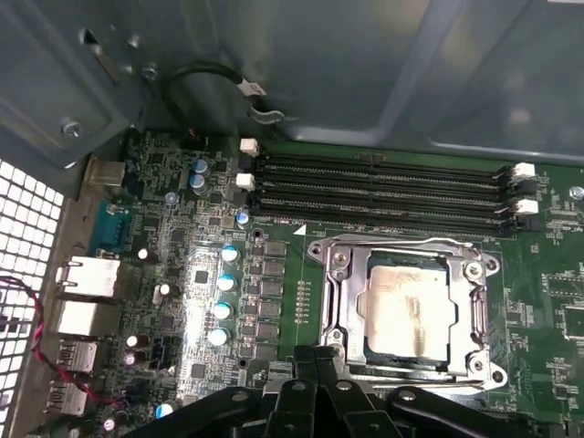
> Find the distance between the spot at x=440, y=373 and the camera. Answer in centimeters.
Estimated at 17.5 centimeters.
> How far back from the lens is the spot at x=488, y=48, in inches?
That's 5.2 inches.
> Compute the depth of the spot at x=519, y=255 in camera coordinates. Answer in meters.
It's 0.195 meters away.
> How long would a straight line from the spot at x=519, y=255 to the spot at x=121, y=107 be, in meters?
About 0.211 meters, straight-line.
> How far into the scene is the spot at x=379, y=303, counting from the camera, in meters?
Somewhere near 0.180 meters.
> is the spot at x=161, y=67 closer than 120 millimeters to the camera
No
